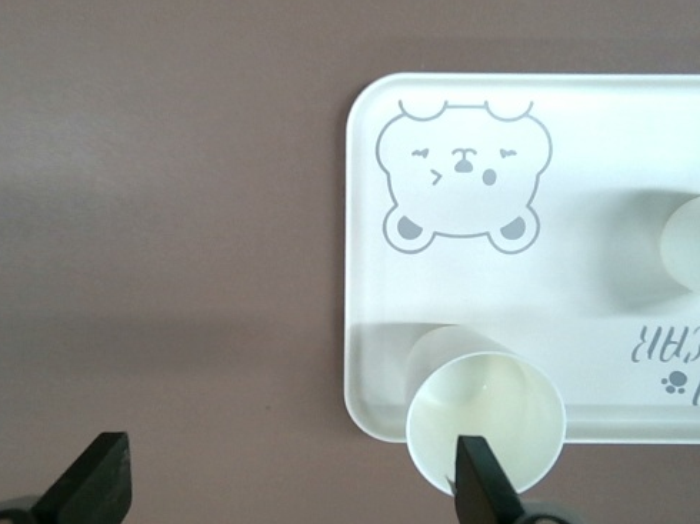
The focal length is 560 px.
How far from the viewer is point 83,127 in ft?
1.06

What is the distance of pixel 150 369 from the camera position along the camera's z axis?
34.8 centimetres

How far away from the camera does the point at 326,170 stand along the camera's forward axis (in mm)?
331

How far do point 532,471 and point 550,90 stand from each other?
8.26 inches

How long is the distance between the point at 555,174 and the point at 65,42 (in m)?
0.30

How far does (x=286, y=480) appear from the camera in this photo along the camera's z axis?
361mm

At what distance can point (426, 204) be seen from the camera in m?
0.33

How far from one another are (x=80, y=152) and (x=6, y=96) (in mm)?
54

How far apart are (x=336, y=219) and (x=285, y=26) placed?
11.6cm

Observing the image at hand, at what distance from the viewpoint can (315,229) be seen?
1.103 feet

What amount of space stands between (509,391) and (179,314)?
208 millimetres

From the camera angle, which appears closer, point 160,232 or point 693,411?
point 160,232

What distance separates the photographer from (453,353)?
27.8 cm

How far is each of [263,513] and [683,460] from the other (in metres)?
0.27

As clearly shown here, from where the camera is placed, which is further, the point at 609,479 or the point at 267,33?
the point at 609,479

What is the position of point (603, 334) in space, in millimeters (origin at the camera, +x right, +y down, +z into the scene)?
(157, 45, 348)

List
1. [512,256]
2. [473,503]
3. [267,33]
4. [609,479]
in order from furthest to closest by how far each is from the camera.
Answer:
[609,479] > [512,256] > [267,33] > [473,503]

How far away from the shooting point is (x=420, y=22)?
0.32 meters

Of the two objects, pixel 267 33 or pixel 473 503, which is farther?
pixel 267 33

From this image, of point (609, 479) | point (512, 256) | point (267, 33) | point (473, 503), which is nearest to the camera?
point (473, 503)

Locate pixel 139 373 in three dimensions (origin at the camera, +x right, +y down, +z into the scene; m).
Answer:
(-0.135, 0.071, 0.348)

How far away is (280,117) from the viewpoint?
12.82 inches

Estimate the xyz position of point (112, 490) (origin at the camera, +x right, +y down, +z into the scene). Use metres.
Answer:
(-0.060, 0.058, 0.137)
